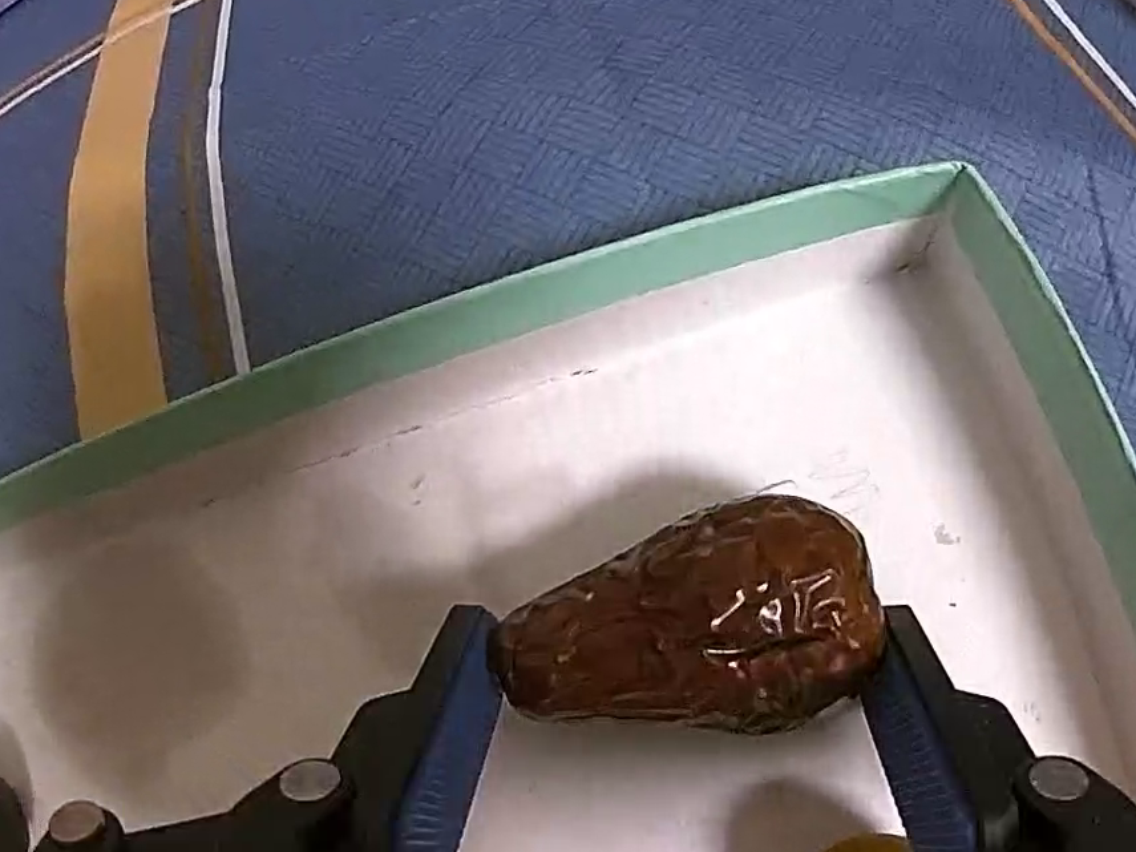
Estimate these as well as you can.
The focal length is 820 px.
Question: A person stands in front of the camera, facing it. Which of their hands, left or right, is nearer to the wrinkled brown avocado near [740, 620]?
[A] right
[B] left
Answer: [B]

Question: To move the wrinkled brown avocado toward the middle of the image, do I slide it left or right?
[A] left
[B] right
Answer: [A]

